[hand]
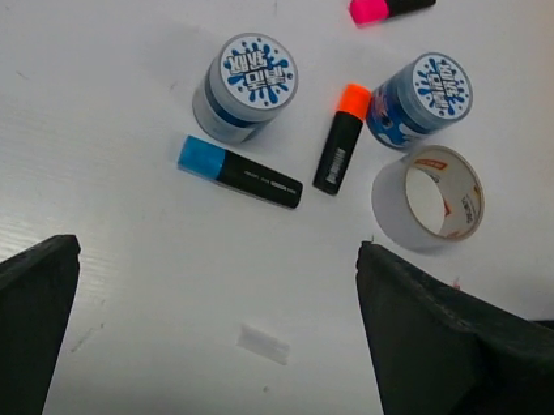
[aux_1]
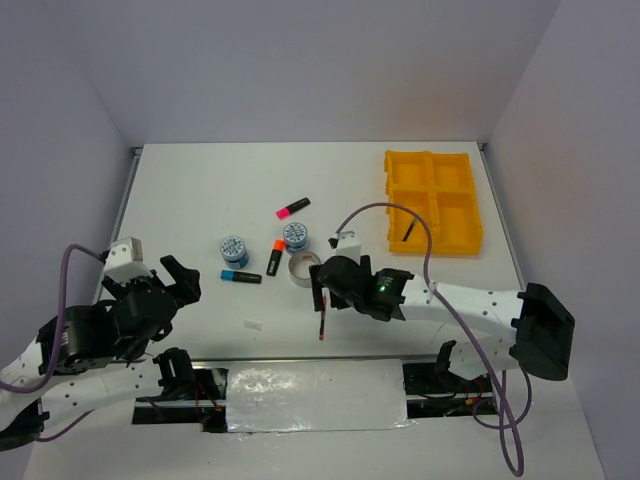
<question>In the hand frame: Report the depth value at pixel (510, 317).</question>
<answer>9.5 cm</answer>
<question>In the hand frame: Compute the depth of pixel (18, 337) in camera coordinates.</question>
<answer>10.7 cm</answer>
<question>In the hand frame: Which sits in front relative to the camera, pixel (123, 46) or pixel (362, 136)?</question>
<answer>pixel (123, 46)</answer>
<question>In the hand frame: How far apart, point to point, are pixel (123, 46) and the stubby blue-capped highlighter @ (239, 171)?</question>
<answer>14.0 cm</answer>
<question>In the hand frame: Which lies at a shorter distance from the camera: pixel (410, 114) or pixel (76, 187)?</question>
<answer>pixel (76, 187)</answer>
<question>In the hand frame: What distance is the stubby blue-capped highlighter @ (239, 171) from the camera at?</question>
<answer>40.6 cm</answer>
